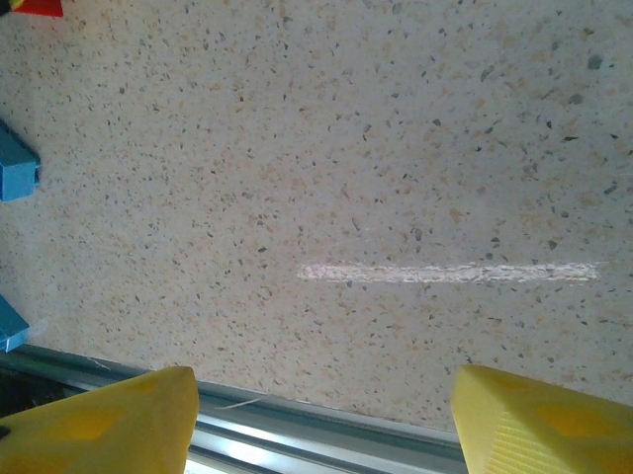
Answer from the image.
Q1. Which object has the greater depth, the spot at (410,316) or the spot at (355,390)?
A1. the spot at (355,390)

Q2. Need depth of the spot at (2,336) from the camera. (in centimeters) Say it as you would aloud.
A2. thirty-six centimetres

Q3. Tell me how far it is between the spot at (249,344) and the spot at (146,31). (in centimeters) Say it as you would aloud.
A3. seventeen centimetres

